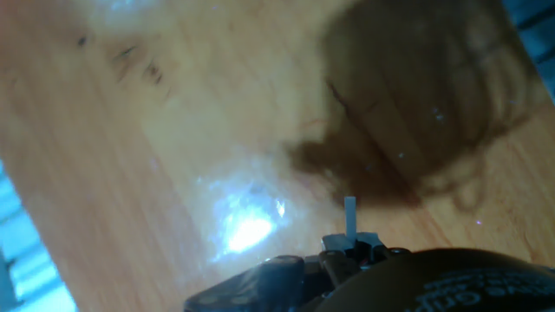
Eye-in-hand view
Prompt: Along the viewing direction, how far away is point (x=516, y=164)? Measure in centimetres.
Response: 46.3 centimetres or so.

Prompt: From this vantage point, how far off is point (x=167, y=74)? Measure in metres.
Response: The camera is 0.462 metres from point (x=167, y=74).

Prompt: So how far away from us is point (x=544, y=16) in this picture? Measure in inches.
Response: 18.2 inches.

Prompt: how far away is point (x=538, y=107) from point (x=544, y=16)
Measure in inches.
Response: Around 4.3 inches, point to point.

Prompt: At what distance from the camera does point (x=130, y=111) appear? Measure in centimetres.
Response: Looks like 46.1 centimetres.

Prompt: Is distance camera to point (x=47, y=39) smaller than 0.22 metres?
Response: no

